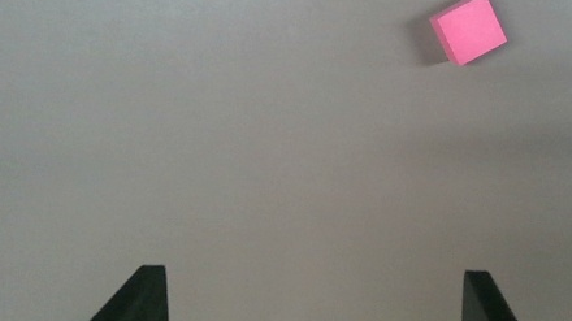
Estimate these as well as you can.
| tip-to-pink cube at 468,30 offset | Right 5.7 inches, up 4.5 inches, forward 16.0 inches |
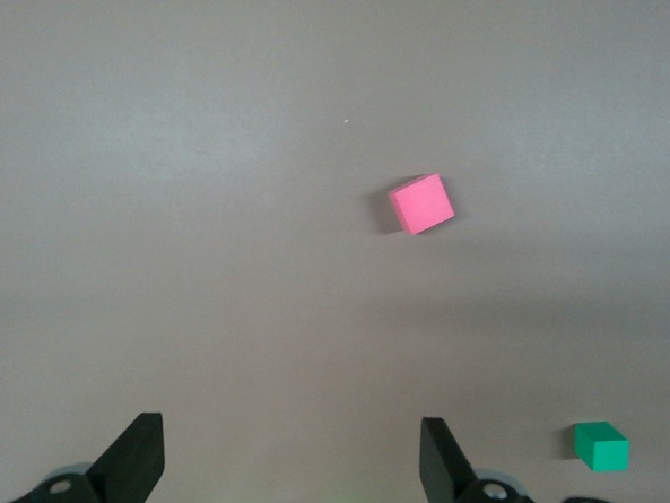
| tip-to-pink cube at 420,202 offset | Right 5.4 inches, up 4.7 inches, forward 15.9 inches |
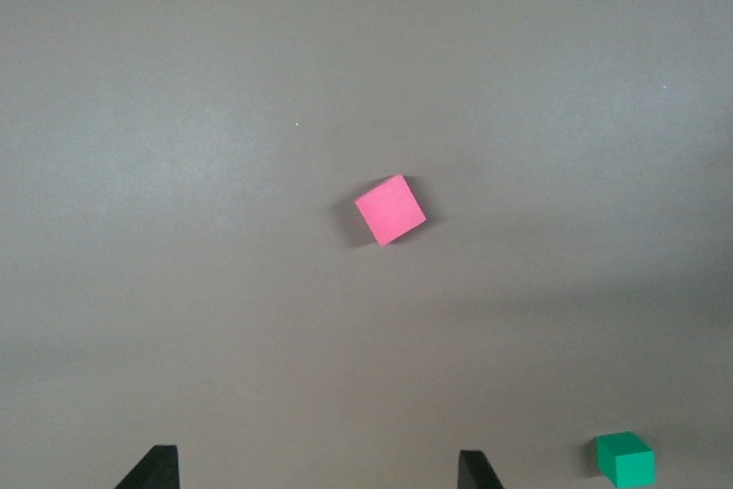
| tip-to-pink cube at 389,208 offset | Right 2.2 inches, up 5.0 inches, forward 14.9 inches |
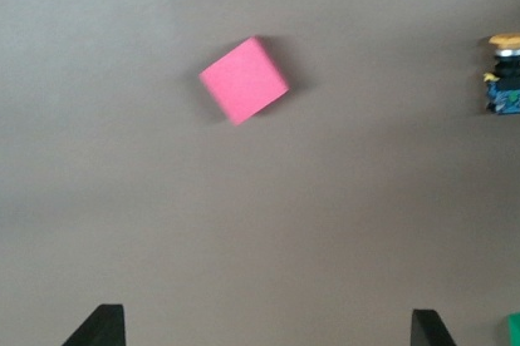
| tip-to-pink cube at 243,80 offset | Left 1.7 inches, up 4.0 inches, forward 11.7 inches |
